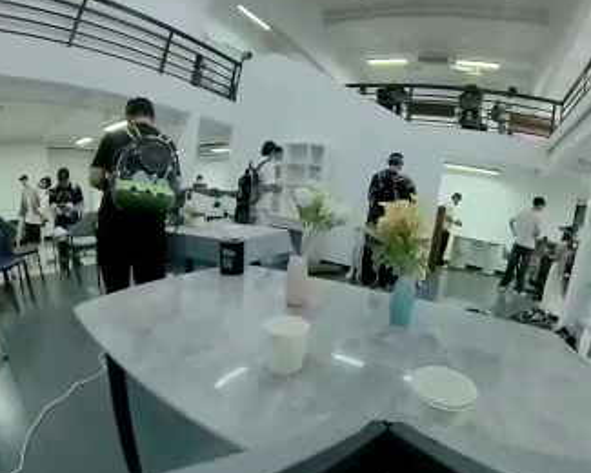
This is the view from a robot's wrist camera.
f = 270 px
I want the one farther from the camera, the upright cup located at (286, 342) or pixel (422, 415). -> The upright cup located at (286, 342)
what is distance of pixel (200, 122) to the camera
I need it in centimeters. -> ~494 centimetres
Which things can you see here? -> There are tables, vases of flowers, cups, chairs, backpacks, a white shelf, railings and several people.
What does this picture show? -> It shows a large white indoor space where several people stand around, seen from behind a marble-patterned table, with a railed upper level above.
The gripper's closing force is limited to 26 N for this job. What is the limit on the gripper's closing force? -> 26 N
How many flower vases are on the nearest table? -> There are two vases on the nearest table.
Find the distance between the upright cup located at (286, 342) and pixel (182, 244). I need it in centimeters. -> ~163 centimetres
